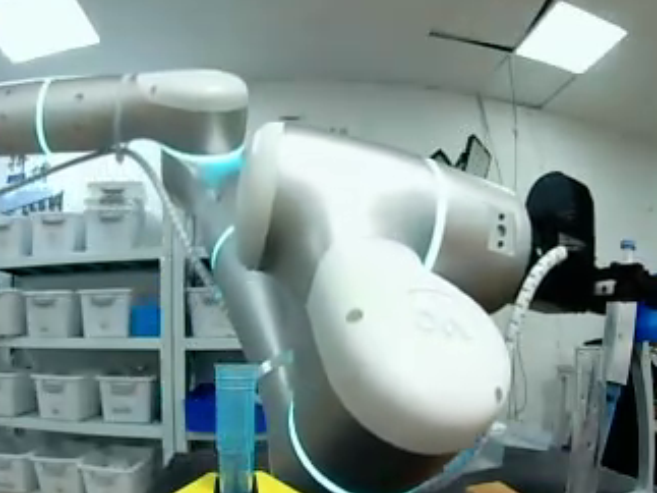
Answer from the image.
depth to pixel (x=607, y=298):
29.6 cm
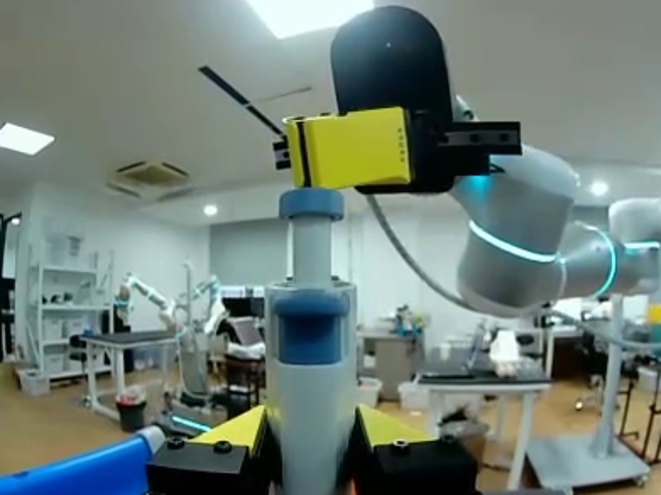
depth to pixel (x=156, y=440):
26.1 cm
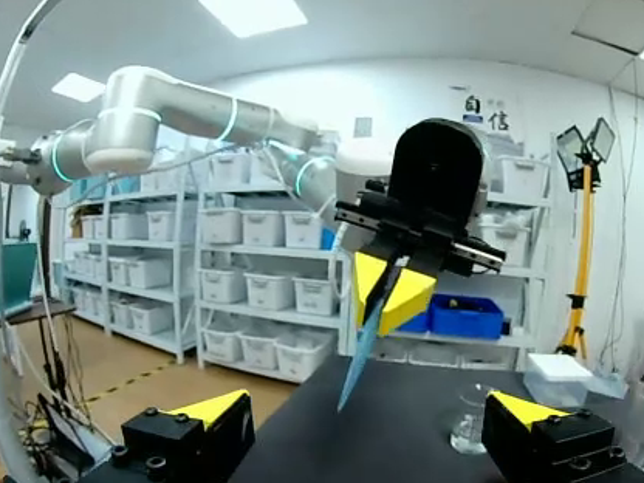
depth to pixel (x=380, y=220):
24.2 cm
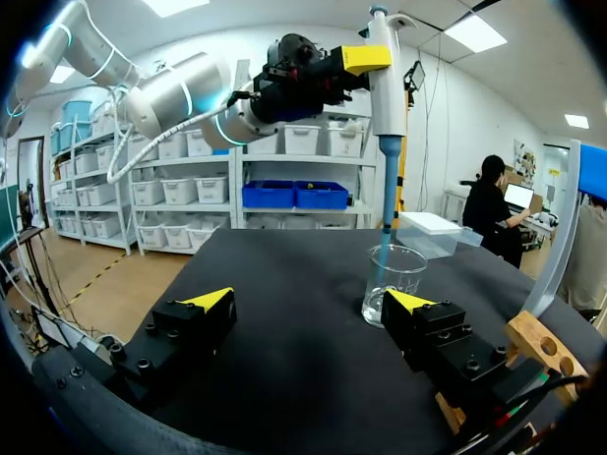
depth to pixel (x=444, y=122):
195.8 cm
